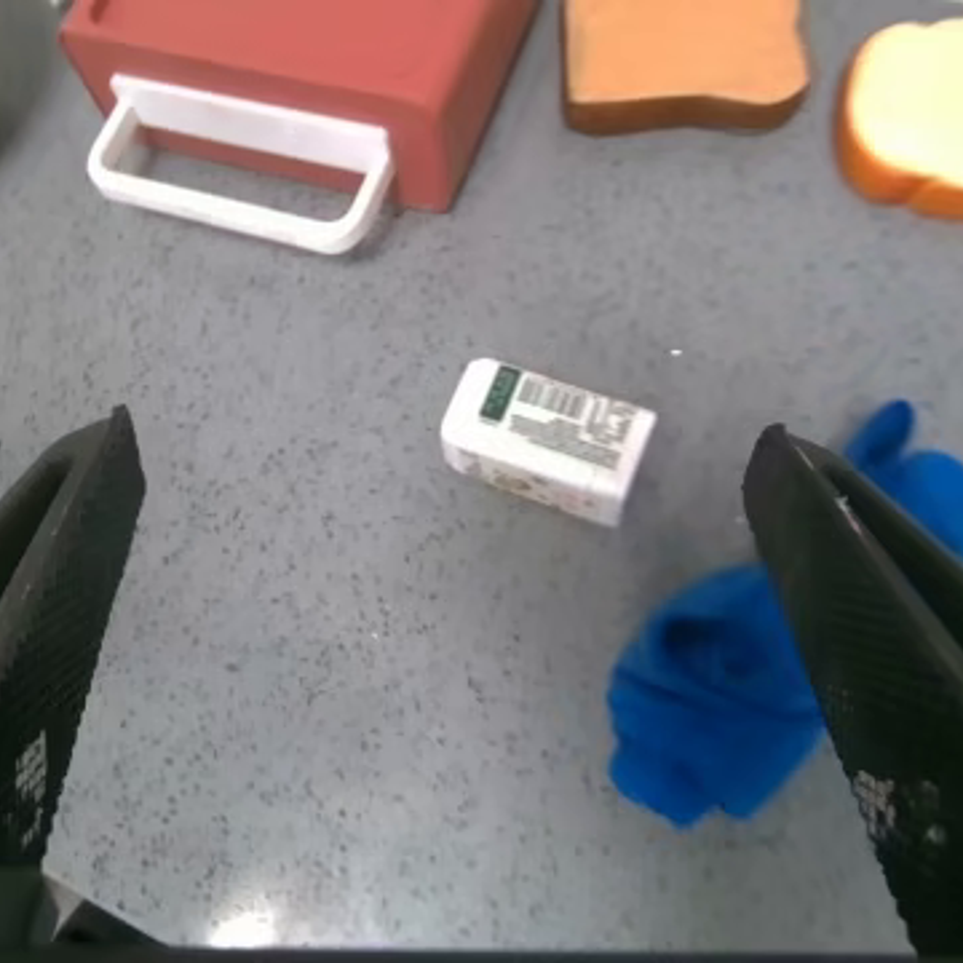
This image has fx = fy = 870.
Let's figure out how wide the white handle seen at x=266, y=129 is. Give it in mm. Tell me briefly. Somewhere near 63 mm.
Tell me the distance between the blue cloth seen at x=712, y=704 and the white handle seen at x=266, y=129. Give it in mm. Tell me briefly. The distance is about 328 mm.
Tell me the distance between the camera and the red box seen at x=397, y=65. Give it in mm. Tell me briefly. I'd say 378 mm.
